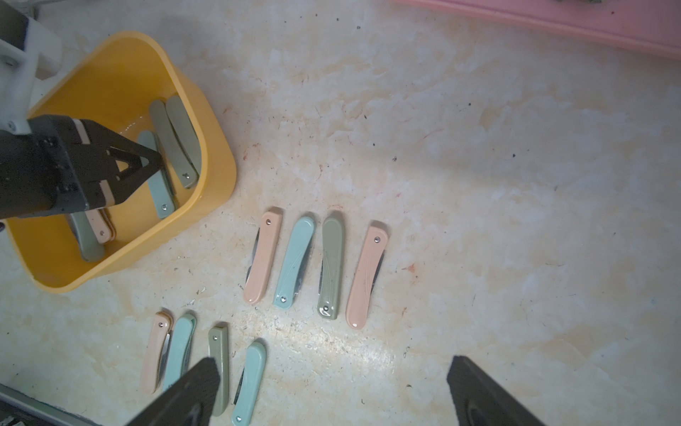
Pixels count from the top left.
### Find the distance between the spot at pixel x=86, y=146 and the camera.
0.186 m

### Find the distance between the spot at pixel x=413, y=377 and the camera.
0.244 m

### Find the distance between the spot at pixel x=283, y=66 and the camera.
0.254 m

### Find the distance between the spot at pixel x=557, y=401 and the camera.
0.220 m

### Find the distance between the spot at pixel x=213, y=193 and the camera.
0.226 m

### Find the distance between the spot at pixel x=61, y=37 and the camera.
0.305 m

